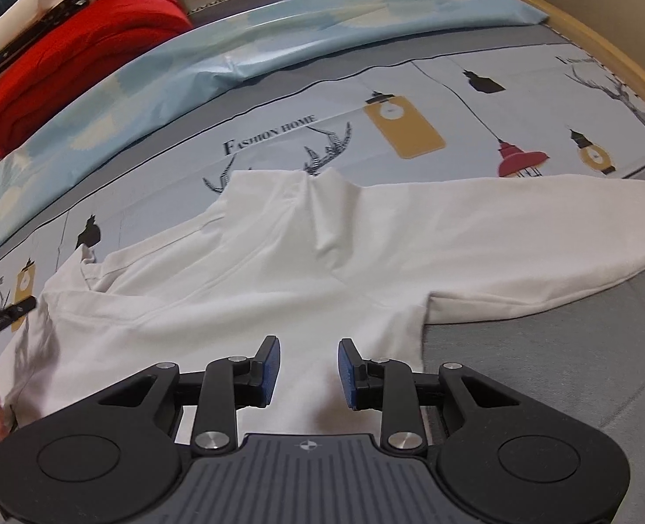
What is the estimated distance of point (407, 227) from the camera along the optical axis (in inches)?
11.56

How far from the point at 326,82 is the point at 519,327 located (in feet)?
1.327

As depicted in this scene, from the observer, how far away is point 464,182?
30.6cm

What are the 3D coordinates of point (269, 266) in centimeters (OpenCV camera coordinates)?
(-4.8, 0.4, 29.7)

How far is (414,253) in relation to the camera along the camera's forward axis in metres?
0.280

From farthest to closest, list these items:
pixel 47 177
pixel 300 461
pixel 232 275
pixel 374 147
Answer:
pixel 47 177 → pixel 374 147 → pixel 232 275 → pixel 300 461

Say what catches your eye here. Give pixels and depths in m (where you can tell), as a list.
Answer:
- wooden bed rail (611,50)
- printed bedsheet (400,85): 0.401 m
- white long-sleeved shirt (269,282): 0.291 m

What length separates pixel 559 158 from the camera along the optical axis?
301 millimetres

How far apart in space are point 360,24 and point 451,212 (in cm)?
46.3

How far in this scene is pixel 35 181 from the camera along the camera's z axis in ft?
1.528

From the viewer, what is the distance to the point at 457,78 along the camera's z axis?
0.396 meters

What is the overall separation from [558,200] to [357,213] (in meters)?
0.219

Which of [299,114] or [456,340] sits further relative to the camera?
[299,114]

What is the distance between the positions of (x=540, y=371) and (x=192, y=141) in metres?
0.494

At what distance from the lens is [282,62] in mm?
464

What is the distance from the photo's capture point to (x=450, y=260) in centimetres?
27.0

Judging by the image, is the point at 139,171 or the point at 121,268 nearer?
the point at 121,268

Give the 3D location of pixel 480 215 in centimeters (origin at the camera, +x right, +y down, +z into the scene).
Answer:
(15.0, -4.5, 28.5)
